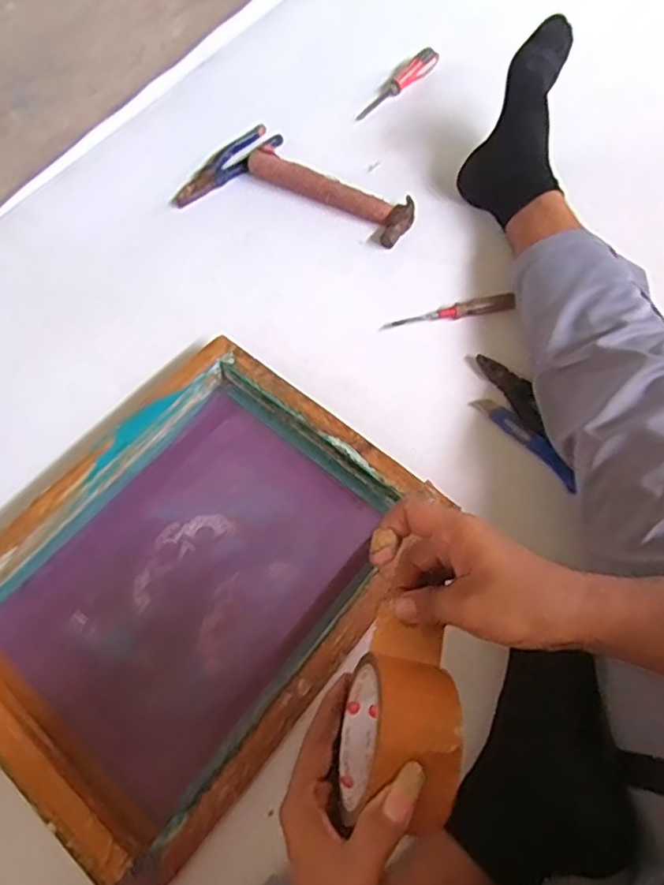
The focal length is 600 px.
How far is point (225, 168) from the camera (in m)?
0.91
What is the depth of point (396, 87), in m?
0.97
